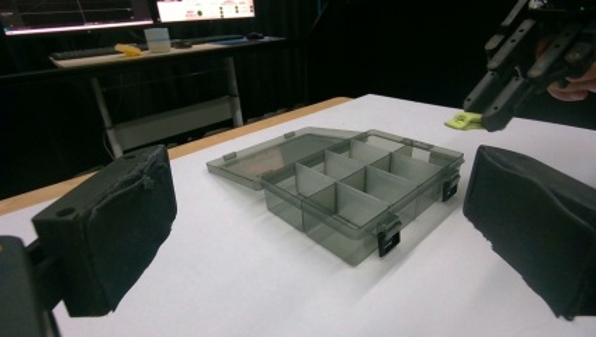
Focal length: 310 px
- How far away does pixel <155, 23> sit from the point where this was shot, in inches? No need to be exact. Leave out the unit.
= 55
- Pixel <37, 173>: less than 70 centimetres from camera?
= no
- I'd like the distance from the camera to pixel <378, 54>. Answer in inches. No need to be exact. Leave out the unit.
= 47
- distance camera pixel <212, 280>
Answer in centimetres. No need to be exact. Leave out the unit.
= 25
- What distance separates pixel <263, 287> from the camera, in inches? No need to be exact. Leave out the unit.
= 10
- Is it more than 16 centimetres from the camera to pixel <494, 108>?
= yes
